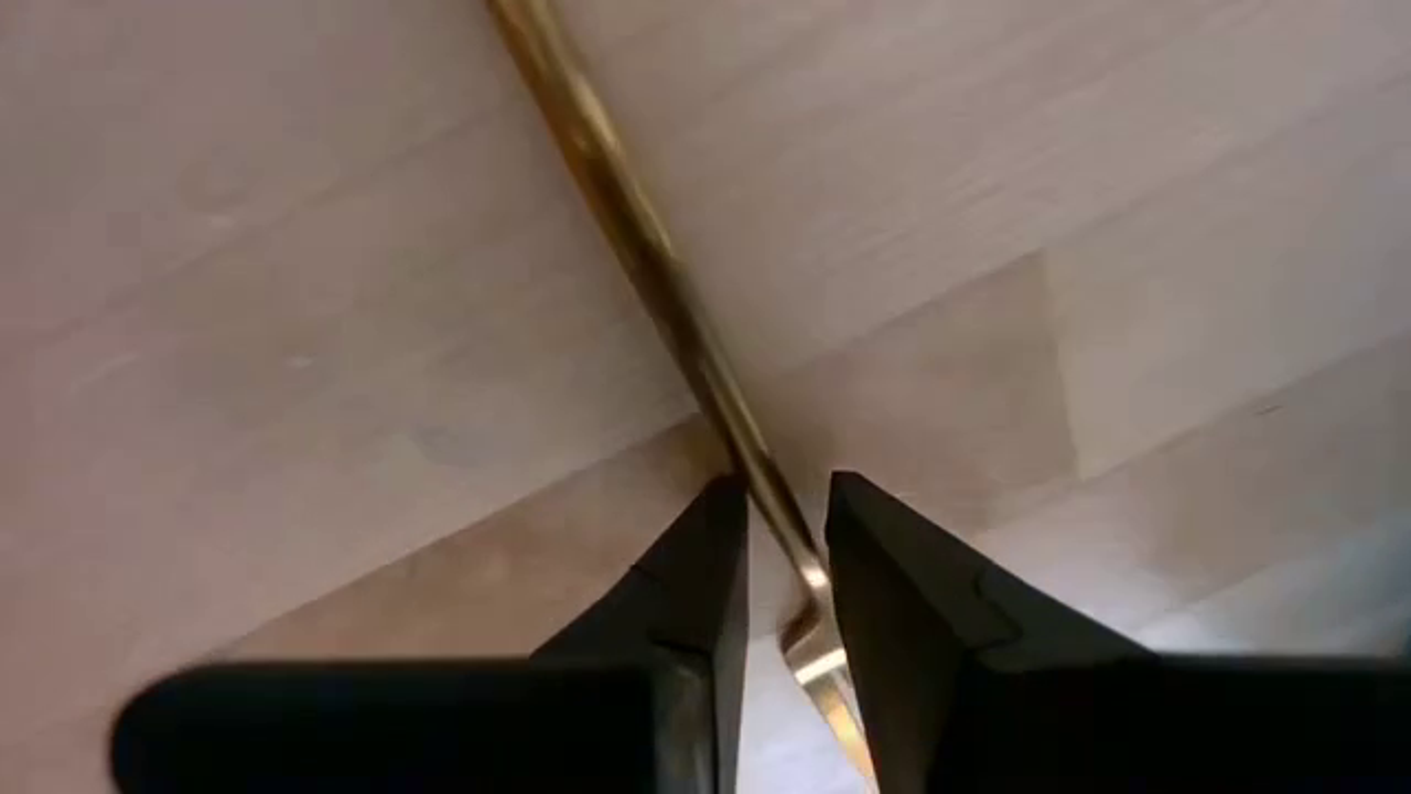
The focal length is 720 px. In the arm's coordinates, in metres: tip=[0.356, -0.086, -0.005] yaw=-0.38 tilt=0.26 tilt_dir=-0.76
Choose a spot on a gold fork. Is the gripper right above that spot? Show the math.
Gold fork: pixel (640, 279)
Spot straight below the gripper: (762, 501)
Offset right in the image ≈ -0.017 m
Offset up in the image ≈ 0.037 m
Image right, in the arm's axes = (cos(yaw), sin(yaw)) = (cos(-0.38), sin(-0.38)) = (0.929, -0.371)
Image up, in the arm's axes = (-sin(yaw), cos(yaw)) = (0.371, 0.929)
Move = offset right × image right + offset up × image up = -0.017 × (0.929, -0.371) + 0.037 × (0.371, 0.929) = (-0.002, 0.041) m
Target = tip + move = (0.356, -0.086) + (-0.002, 0.041) = (0.354, -0.045) m
Length of the move = √((-0.002)² + 0.041²) = 0.041 m
Lined up (within 0.02 m)? 0.041 ≥ 0.02, so no
